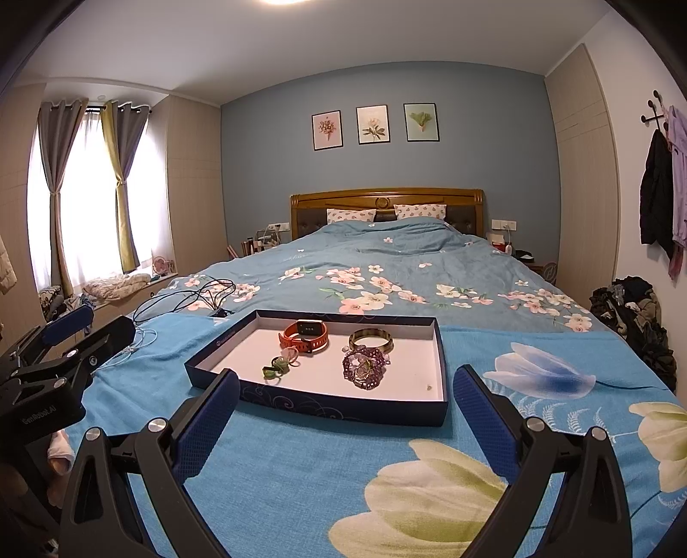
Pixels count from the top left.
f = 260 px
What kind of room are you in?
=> I'm in a bedroom, facing a large bed with floral bedding.
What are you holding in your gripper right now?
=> Nothing; the jaws are open and empty.
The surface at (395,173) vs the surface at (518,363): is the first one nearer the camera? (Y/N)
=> N
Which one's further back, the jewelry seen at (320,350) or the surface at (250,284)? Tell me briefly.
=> Farther: the surface at (250,284)
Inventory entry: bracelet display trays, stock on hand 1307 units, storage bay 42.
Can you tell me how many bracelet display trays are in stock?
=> There are 1307 units in stock.
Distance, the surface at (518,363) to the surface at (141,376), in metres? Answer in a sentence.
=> I'd say 0.52 m.
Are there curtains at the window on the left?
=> Yes, there are.
